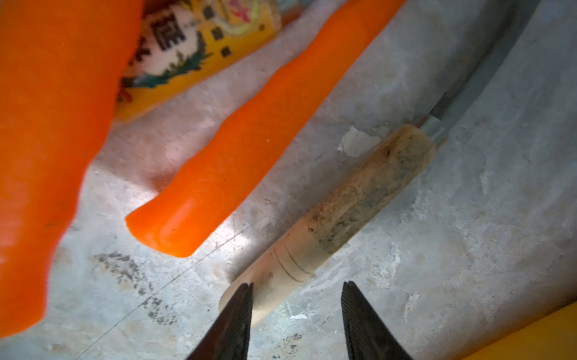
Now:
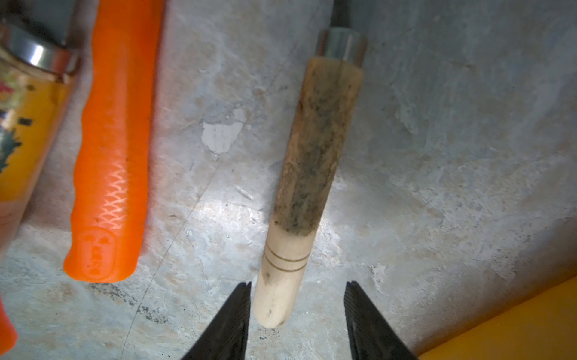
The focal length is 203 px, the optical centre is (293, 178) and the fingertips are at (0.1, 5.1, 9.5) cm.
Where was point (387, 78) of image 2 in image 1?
[486, 149]
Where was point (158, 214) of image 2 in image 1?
[254, 193]
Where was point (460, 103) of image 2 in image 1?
[515, 182]
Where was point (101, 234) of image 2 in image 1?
[213, 196]
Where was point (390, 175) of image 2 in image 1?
[458, 218]
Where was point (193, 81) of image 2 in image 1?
[364, 89]
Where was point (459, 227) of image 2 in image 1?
[478, 272]
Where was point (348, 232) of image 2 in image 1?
[408, 258]
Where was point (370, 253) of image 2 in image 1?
[414, 281]
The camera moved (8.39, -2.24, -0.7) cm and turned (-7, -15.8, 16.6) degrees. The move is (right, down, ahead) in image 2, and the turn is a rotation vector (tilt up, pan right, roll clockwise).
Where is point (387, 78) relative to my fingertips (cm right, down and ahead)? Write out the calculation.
Same point in image 1: (486, 149)
Lens distortion: small
With the camera's turn undone = (486, 149) rotated by (7, 15.8, -16.6) degrees = (620, 13)
Parallax in x = 620 - 387 = 233 px
Pixels from centre = 620 - 293 = 327 px
Depth = (focal length · move right - pixels from centre · move ahead) / parallax = (203 · 8.39 - 327 · (-0.7)) / 233 = (1703.17 - (-228.9)) / 233 = 1932.07 / 233 = 8.3 cm
Right of the camera ≈ 3.8 cm
Down from the camera ≈ -3.8 cm
From the fingertips = (right, down, depth) - fingertips = (3.8, -3.8, 8.3) - (0.1, 5.1, 9.5) = (3.7, -8.9, -1.2) cm
Is that point where the fingertips would close? no
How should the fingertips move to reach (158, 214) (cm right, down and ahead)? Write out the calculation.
Same point in image 1: (254, 193)
Lens distortion: small
With the camera's turn undone = (254, 193) rotated by (7, 15.8, -16.6) degrees = (312, 171)
Parallax in x = 312 - 158 = 154 px
Pixels from centre = 312 - 293 = 19 px
Depth = (focal length · move right - pixels from centre · move ahead) / parallax = (203 · 8.39 - 19 · (-0.7)) / 154 = (1703.17 - (-13.3)) / 154 = 1716.47 / 154 = 11.1 cm
Right of the camera = (x - centre x) · depth / focal length = (158 - 293) · 11.1 / 203 = -7.4 cm
Down from the camera = (y - centre y) · depth / focal length = (214 - 178) · 11.1 / 203 = 2.0 cm
From the fingertips = (right, down, depth) - fingertips = (-7.4, 2.0, 11.1) - (0.1, 5.1, 9.5) = (-7.5, -3.1, 1.6) cm
Is that point where the fingertips would close? no
